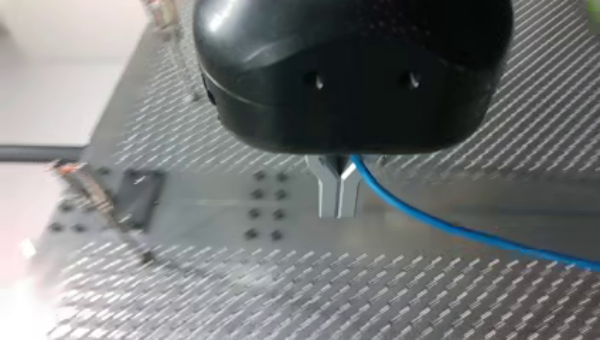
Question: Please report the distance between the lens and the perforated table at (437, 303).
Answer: The perforated table at (437, 303) sits about 17.5 inches away.

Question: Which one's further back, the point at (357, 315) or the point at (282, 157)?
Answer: The more distant is the point at (282, 157).

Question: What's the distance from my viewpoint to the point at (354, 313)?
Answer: Estimated at 17.4 inches.

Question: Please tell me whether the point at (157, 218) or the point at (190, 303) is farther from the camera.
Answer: The more distant is the point at (157, 218).

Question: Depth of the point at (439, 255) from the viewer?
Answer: Close to 18.9 inches.

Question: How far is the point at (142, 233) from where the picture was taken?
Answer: I'd estimate 20.4 inches.

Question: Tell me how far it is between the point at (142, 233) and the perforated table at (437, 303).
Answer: roughly 13.7 inches

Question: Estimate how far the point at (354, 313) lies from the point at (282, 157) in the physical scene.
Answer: Approximately 9.2 inches.

